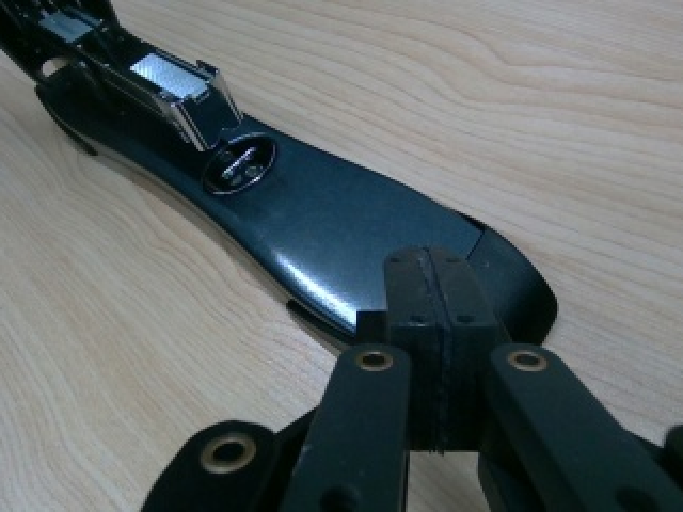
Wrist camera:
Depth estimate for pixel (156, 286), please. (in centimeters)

16.0 centimeters

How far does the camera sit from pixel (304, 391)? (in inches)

5.0 inches

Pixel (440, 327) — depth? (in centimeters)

7.3 centimeters

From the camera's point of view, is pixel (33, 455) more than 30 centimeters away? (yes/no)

No

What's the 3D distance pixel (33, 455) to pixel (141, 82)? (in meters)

0.113 meters

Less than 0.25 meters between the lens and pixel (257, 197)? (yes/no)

Yes

